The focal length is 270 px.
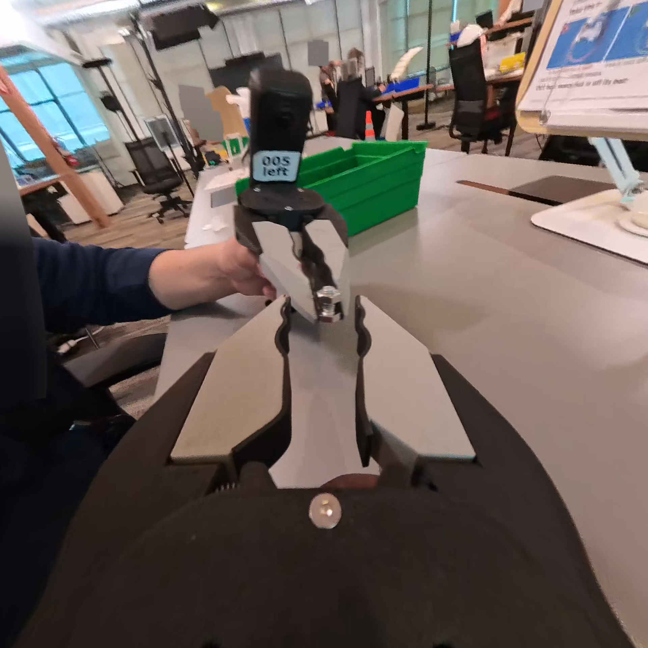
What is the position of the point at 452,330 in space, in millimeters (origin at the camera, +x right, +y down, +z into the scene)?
(123, 6, 261)

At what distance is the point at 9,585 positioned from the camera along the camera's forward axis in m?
0.18

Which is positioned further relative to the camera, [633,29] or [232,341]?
[633,29]

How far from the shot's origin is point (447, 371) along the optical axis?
8.7 centimetres

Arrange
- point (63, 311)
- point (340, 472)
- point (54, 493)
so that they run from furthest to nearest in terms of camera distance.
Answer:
point (63, 311) > point (54, 493) > point (340, 472)

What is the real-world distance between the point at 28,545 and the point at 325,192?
458 mm

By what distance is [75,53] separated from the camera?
465.6 centimetres

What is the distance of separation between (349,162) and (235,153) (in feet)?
5.04

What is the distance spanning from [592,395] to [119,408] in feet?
2.03

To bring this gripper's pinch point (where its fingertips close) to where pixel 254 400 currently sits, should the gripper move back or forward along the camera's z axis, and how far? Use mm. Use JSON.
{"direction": "back", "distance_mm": 77}

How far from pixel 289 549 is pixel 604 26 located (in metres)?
0.47

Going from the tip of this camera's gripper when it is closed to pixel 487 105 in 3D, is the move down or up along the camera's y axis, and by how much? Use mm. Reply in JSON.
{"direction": "up", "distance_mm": 1819}

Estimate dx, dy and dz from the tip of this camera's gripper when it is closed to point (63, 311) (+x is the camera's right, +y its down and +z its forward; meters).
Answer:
(-0.330, -0.001, 0.192)

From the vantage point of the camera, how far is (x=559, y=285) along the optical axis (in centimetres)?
27.8

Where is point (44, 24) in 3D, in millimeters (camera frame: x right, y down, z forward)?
(-4166, -4473, 4056)

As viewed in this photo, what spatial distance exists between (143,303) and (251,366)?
35.4cm

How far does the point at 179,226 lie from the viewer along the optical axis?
11.826 feet

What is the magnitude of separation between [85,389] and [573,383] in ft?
1.56

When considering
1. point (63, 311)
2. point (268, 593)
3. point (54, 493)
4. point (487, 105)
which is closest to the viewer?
point (268, 593)

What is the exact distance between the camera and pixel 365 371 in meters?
0.09

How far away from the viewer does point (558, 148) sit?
182.3 cm

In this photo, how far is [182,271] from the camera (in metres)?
0.34

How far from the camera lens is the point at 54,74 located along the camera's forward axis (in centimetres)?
470.1

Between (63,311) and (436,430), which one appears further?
(63,311)

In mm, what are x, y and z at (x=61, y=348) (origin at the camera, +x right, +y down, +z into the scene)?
(-1613, 153, 1673)

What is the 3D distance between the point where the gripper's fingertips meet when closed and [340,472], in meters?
0.12

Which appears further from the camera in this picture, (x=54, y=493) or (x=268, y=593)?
(x=54, y=493)
